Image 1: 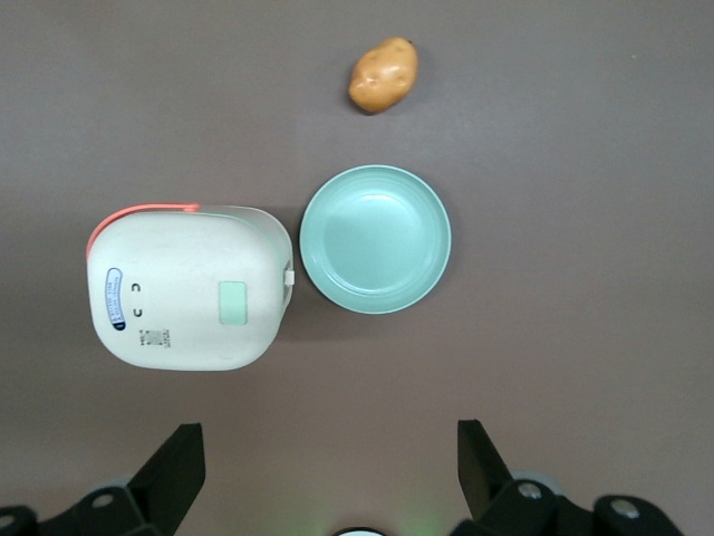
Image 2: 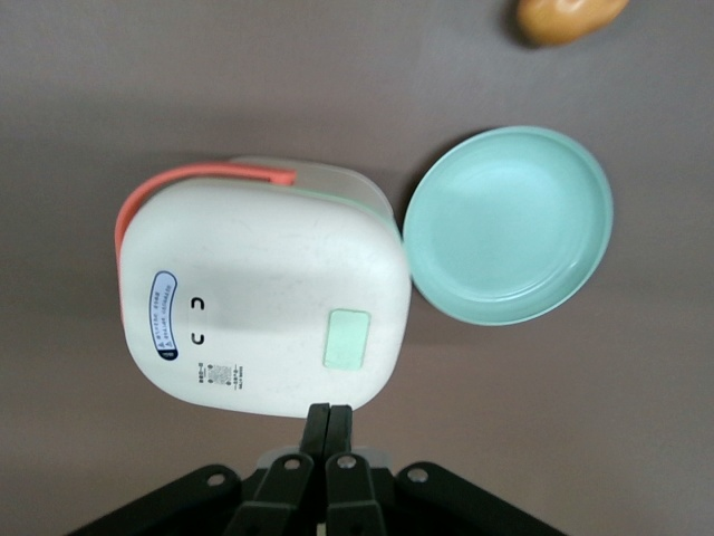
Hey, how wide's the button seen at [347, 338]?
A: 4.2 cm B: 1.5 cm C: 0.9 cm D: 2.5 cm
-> D: 2.5 cm
